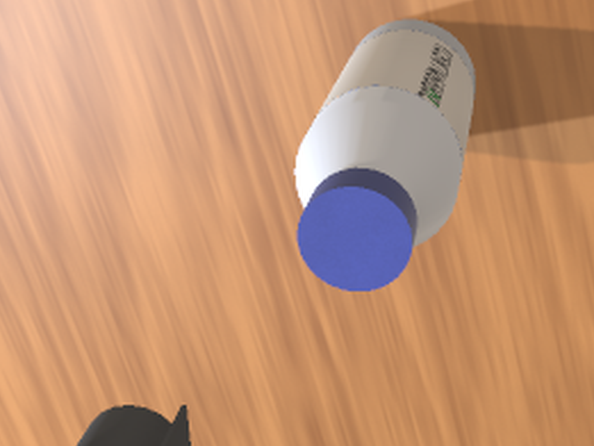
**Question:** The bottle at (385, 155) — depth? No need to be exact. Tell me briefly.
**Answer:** Close to 29 centimetres.

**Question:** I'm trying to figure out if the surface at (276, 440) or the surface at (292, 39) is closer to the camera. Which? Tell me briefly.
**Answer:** The surface at (292, 39) is closest.

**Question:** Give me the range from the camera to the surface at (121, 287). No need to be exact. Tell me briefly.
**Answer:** About 46 centimetres from the camera.

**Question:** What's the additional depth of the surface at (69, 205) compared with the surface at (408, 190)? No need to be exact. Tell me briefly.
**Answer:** Something like 16 centimetres.

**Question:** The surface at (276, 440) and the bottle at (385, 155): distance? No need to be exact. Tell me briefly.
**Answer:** Somewhere around 22 centimetres.

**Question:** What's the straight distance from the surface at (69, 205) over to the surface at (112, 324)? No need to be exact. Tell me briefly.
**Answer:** Estimated: 6 centimetres.

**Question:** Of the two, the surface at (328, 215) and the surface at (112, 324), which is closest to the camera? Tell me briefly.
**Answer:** The surface at (328, 215) is the nearer one.

